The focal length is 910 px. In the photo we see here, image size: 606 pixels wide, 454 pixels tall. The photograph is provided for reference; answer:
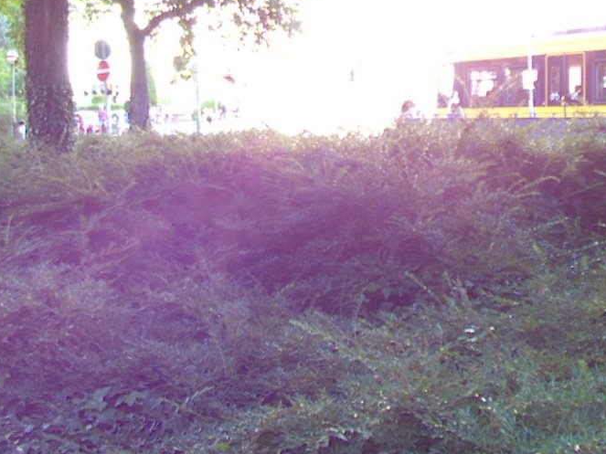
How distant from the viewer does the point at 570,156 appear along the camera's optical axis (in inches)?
251

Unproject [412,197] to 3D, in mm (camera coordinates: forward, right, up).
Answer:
(5206, 624, 166)

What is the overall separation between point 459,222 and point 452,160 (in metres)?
1.08

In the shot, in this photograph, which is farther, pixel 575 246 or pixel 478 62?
pixel 478 62

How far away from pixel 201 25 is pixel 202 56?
1.36 metres

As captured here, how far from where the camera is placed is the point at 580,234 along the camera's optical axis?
18.7 feet

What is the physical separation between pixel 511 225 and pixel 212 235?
6.88 feet

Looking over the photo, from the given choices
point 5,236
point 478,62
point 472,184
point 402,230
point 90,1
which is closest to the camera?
point 402,230

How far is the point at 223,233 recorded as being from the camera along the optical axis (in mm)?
6013

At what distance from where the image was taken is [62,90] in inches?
531

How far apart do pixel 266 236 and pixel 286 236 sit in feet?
0.83

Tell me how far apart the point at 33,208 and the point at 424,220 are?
221 cm

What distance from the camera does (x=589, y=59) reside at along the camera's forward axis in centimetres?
2636

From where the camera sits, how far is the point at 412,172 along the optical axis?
563 centimetres

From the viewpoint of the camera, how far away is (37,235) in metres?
5.67

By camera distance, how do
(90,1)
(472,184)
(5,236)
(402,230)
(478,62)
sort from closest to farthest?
(402,230) < (5,236) < (472,184) < (90,1) < (478,62)

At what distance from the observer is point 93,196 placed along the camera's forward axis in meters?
5.23

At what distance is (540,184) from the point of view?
6.40 metres

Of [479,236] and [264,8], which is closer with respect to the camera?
[479,236]

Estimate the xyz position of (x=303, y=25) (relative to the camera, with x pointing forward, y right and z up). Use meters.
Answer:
(23.96, 0.00, 5.24)

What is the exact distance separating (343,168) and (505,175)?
131 cm

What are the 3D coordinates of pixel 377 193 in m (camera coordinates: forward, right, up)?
(5.13, 0.41, 0.19)

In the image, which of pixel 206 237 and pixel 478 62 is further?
pixel 478 62
